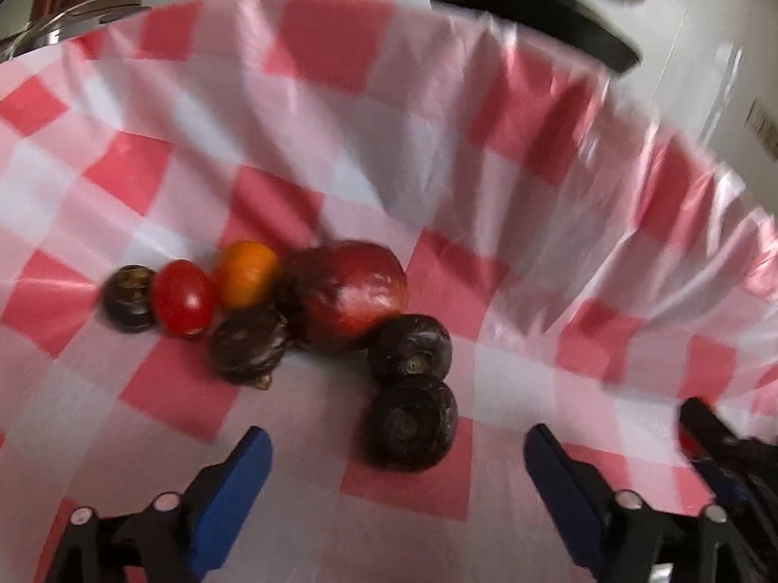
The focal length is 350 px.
<question>If this picture were rotated 90 degrees counterclockwise, which of the dark round fruit at (411, 420) or the red tomato at (183, 295) would be further left?</question>
<answer>the red tomato</answer>
<question>Pushing the red tomato at (183, 295) from its right side in the image, would it travel toward the edge or the middle of the photo?</question>
<answer>the edge</answer>
<question>Someone faces the lens and wants the orange at (246, 275). Starting from the dark round fruit at (411, 420), which way should they reach, their right or left?</question>
<answer>right</answer>
<question>If the picture were reflected across its vertical centre line, is the dark round fruit at (411, 420) then to the right or left of the red tomato at (183, 295)?</question>
<answer>left</answer>
